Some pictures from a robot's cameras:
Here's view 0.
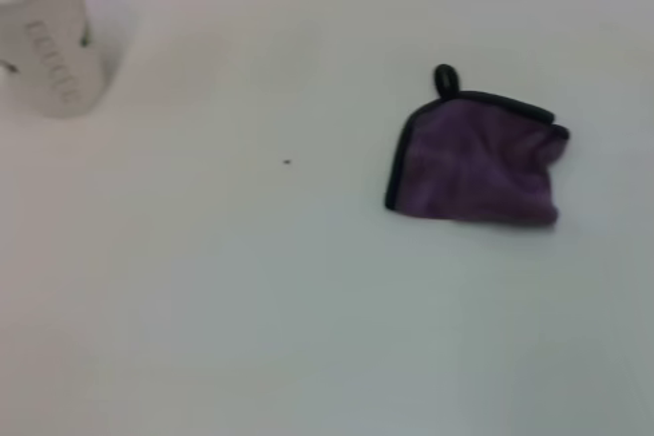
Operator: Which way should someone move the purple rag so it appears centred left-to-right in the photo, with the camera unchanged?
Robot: Left
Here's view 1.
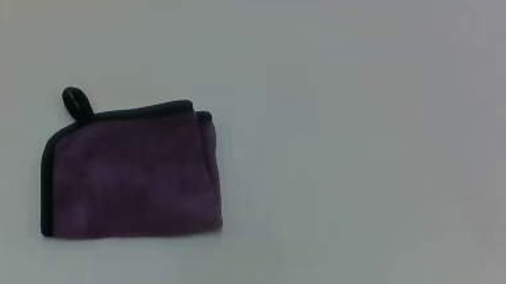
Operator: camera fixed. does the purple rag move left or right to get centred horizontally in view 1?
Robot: Right
